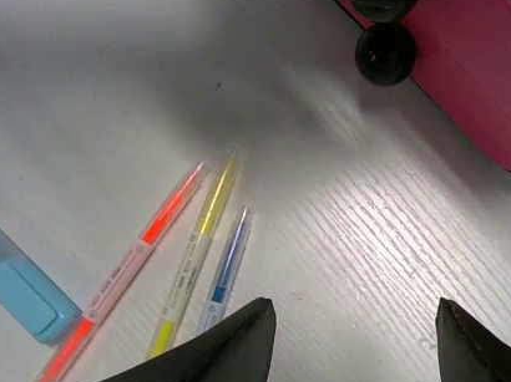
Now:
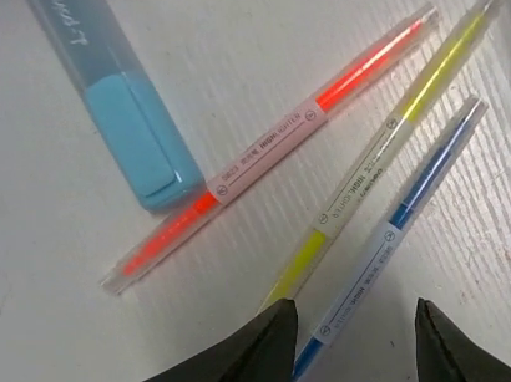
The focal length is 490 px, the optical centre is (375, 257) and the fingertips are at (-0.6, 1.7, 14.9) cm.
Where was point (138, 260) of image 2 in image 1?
[45, 381]
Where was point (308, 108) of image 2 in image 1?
[137, 244]
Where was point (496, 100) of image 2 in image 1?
[259, 203]
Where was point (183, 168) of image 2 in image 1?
[63, 308]
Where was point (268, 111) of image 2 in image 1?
[115, 254]
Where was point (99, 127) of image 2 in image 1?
out of view
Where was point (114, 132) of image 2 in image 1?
[7, 298]
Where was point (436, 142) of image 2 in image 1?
[228, 240]
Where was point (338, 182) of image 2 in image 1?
[171, 285]
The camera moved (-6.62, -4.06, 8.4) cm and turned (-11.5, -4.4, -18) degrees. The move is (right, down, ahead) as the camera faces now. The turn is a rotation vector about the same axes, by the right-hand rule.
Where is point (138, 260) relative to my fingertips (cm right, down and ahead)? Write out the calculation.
In image 1: (45, 381)
Lens distortion: small
Corrected for the turn = (45, 381) rotated by (11.5, 4.4, 18) degrees = (94, 183)
Disparity in y = 183 - 260 = -77 px
Pixels from centre = 183 - 257 = -74 px
Depth = (focal length · move down - pixels from centre · move ahead) / disparity = (490 · (-4.06) - (-74) · 8.4) / (-77) = (-1989.4 - (-621.6)) / (-77) = -1367.8 / (-77) = 17.8 cm
Right of the camera = (x - centre x) · depth / focal length = (138 - 375) · 17.8 / 490 = -8.6 cm
Down from the camera = (y - centre y) · depth / focal length = (260 - 257) · 17.8 / 490 = 0.1 cm
From the fingertips = (right, down, depth) - fingertips = (-8.6, 0.1, 17.8) - (-0.6, 1.7, 14.9) = (-8.0, -1.6, 2.9) cm
Is that point where the fingertips would close? no
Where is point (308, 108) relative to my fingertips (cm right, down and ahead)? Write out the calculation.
In image 1: (137, 244)
Lens distortion: small
Corrected for the turn = (137, 244) rotated by (11.5, 4.4, 18) degrees = (204, 79)
Disparity in x = 204 - 308 = -104 px
Pixels from centre = 204 - 375 = -171 px
Depth = (focal length · move right - pixels from centre · move ahead) / disparity = (490 · (-6.62) - (-171) · 8.4) / (-104) = (-3243.8 - (-1436.4)) / (-104) = -1807.4 / (-104) = 17.4 cm
Right of the camera = (x - centre x) · depth / focal length = (308 - 375) · 17.4 / 490 = -2.4 cm
Down from the camera = (y - centre y) · depth / focal length = (108 - 257) · 17.4 / 490 = -5.3 cm
From the fingertips = (right, down, depth) - fingertips = (-2.4, -5.3, 17.4) - (-0.6, 1.7, 14.9) = (-1.8, -7.0, 2.5) cm
Is that point where the fingertips would close? no
